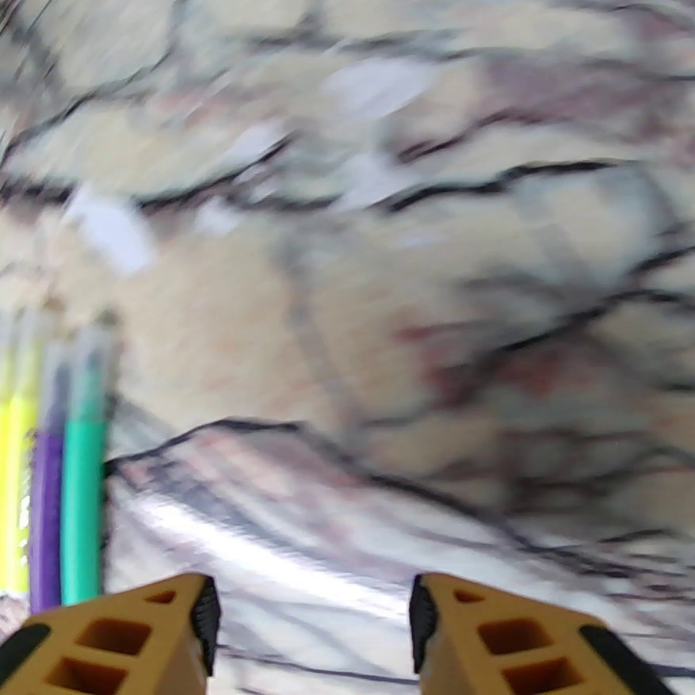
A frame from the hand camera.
- distance camera to the green pen at [94, 344]: 19 cm
- the green pen at [94, 344] L-R distance from jaws: 9 cm to the left
